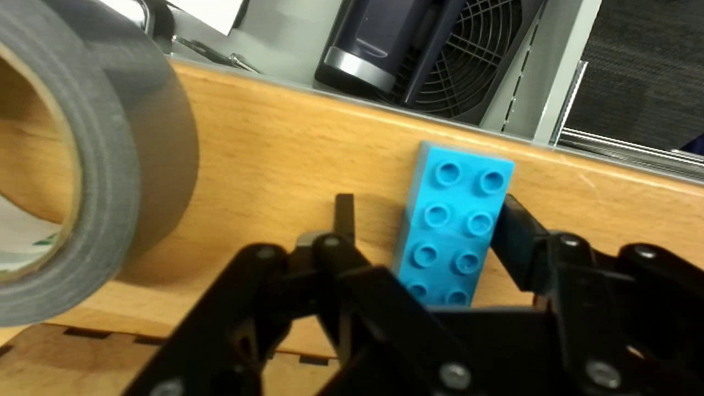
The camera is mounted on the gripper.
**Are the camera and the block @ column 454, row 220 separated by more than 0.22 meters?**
no

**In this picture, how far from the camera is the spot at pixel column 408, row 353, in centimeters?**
I'd estimate 7.3 centimeters.

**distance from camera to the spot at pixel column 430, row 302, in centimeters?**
16.0 centimeters from the camera.

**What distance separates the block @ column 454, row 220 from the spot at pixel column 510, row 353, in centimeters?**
I get 7.4 centimeters.

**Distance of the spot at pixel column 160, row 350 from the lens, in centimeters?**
Maybe 8.0 centimeters.

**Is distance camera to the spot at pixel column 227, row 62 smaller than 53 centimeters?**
yes

